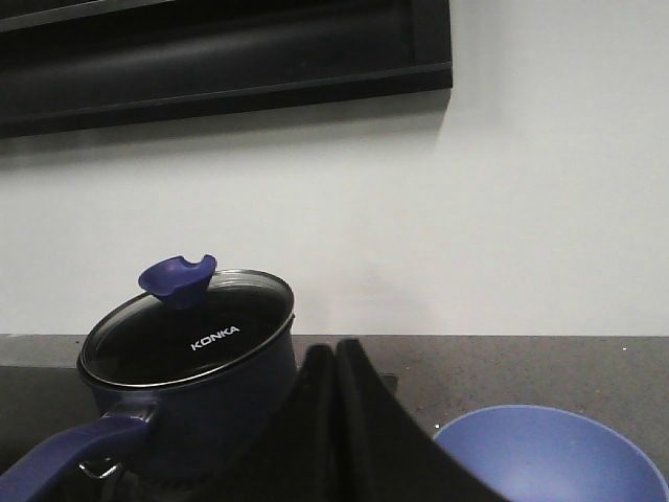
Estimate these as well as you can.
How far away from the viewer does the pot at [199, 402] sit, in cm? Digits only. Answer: 35.6
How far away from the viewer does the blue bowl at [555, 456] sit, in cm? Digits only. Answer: 38.7
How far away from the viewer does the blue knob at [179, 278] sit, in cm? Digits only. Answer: 41.2
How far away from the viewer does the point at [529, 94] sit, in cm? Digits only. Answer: 54.5
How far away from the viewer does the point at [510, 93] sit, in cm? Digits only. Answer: 54.9
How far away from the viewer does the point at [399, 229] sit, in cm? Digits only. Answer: 63.5
